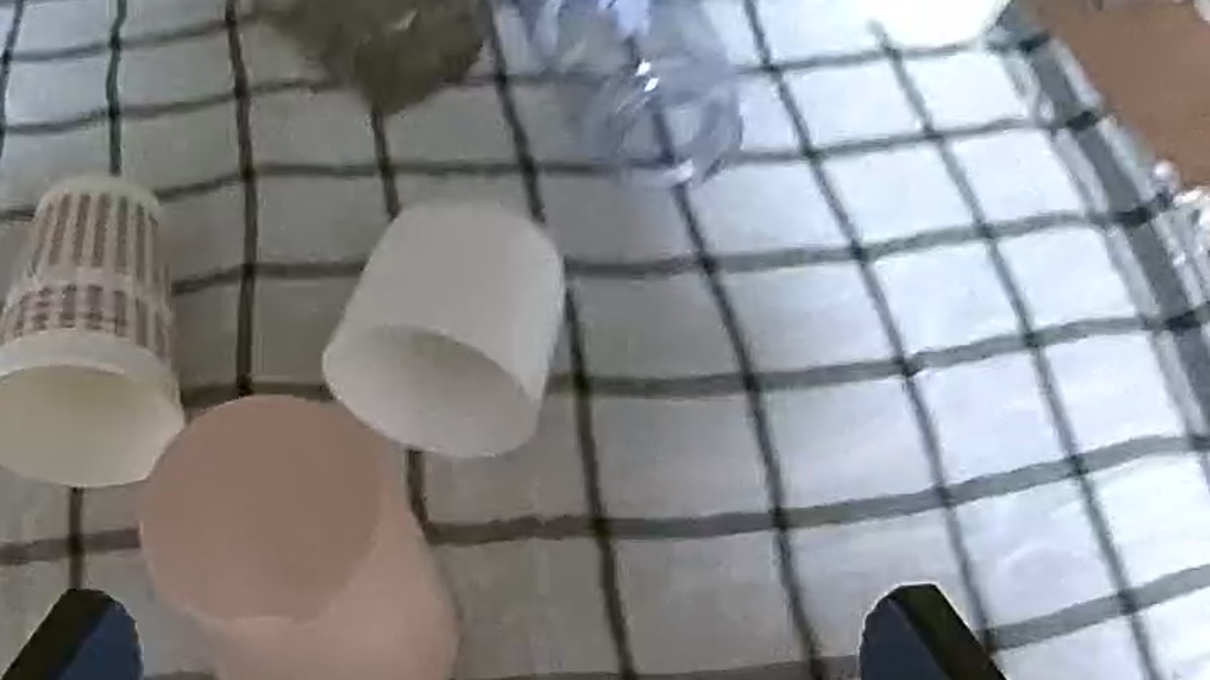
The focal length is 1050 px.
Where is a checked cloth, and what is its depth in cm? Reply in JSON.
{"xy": [819, 374], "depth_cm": 36.4}
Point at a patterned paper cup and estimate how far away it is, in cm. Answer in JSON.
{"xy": [78, 340], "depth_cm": 30.2}
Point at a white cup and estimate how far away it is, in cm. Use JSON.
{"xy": [451, 332], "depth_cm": 30.0}
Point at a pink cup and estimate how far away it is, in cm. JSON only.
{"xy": [307, 569], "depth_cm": 22.0}
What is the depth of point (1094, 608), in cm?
30.5
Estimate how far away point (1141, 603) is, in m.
0.303
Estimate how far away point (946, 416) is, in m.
0.350
